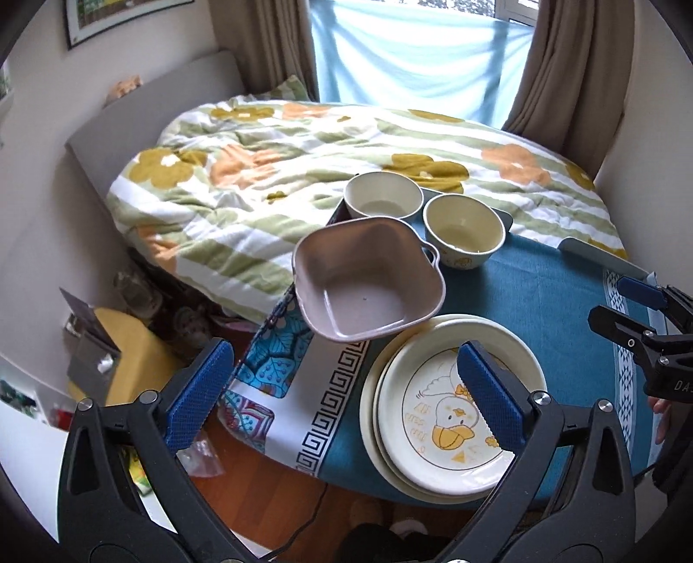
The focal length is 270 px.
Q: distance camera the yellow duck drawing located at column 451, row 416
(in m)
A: 0.210 meters
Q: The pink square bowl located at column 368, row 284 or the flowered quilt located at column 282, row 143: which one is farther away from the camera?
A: The flowered quilt
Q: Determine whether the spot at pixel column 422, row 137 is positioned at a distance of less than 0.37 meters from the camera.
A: No
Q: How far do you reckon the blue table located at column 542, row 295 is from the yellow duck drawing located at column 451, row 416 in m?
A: 0.228 meters
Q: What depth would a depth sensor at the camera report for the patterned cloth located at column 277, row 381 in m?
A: 0.260 meters
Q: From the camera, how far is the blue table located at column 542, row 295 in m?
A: 0.306 meters
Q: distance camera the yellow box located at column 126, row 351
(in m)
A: 0.586 meters
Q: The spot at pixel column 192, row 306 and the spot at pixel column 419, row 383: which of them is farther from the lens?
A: The spot at pixel column 192, row 306
